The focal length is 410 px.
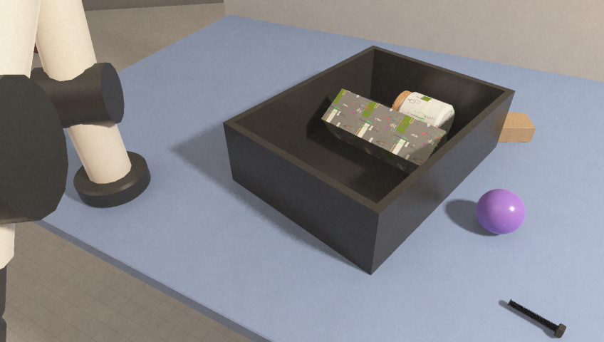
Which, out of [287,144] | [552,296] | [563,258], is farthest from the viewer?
[287,144]

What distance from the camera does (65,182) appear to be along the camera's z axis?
0.292 meters

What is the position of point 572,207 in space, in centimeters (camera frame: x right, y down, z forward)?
(43.2, 5.9, 65.5)

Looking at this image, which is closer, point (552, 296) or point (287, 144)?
point (552, 296)

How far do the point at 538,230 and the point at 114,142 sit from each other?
66.9cm

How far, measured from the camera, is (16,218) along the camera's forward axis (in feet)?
0.784

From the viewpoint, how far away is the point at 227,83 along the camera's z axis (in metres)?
1.006

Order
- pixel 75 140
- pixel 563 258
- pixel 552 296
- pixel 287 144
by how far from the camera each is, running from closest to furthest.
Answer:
pixel 552 296, pixel 563 258, pixel 75 140, pixel 287 144

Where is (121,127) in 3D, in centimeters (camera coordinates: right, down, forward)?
(-38.0, -9.1, 86.4)

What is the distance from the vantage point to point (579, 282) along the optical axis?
54.8 centimetres

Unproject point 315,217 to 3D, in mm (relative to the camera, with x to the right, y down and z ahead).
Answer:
(20, 67, 592)

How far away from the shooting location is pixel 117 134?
657mm

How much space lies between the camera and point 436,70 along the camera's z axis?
77.9cm

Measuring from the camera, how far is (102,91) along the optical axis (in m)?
0.569

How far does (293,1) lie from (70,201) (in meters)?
0.869

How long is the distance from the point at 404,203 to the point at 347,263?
0.121m

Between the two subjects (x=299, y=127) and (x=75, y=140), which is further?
(x=299, y=127)

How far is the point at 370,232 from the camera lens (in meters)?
0.518

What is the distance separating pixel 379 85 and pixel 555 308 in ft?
1.773

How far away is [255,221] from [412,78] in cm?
43.5

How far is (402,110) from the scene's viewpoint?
77.1cm

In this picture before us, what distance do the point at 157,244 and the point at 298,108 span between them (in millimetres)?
338
